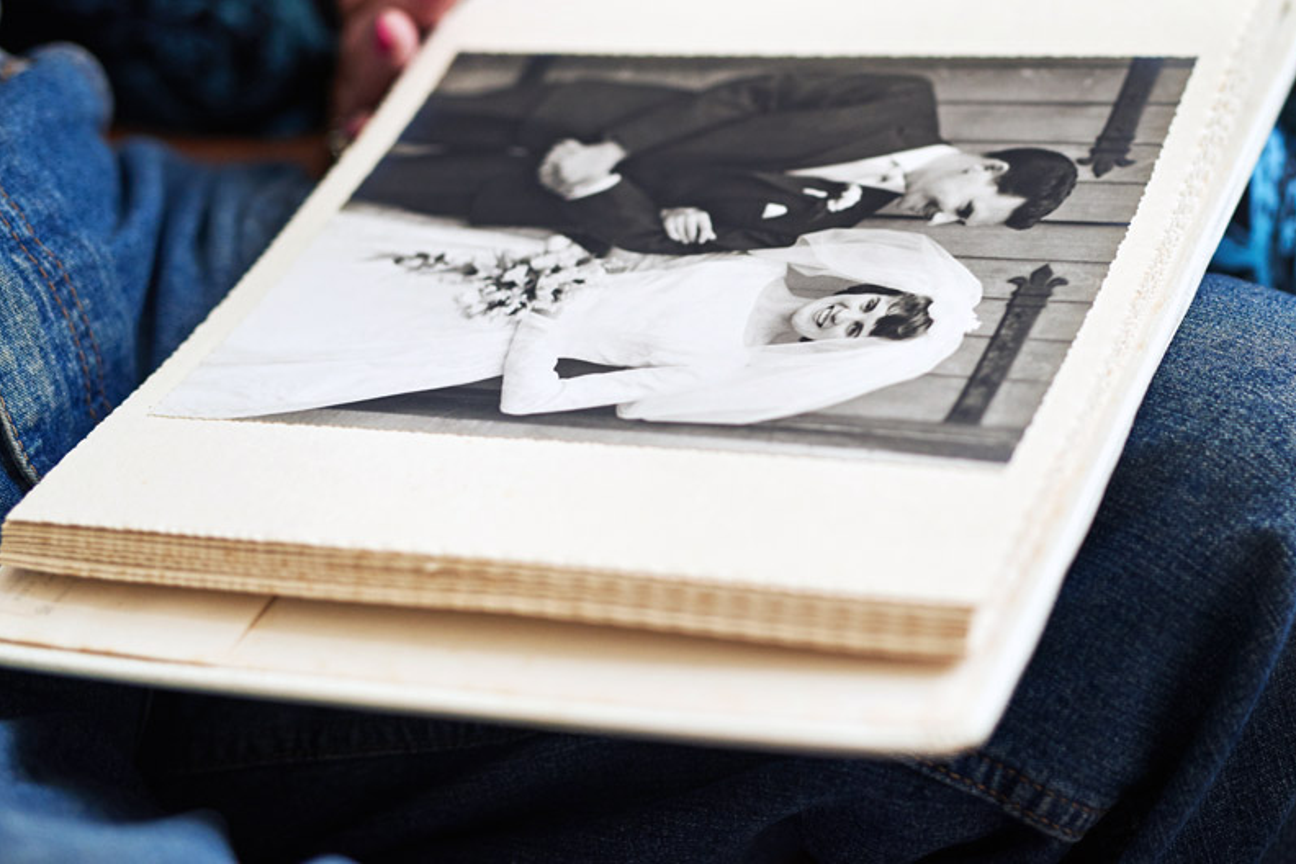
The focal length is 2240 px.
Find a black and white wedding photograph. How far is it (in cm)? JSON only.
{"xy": [712, 256], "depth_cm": 55.9}
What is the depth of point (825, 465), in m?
0.486
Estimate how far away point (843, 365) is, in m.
0.514
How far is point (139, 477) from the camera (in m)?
0.518
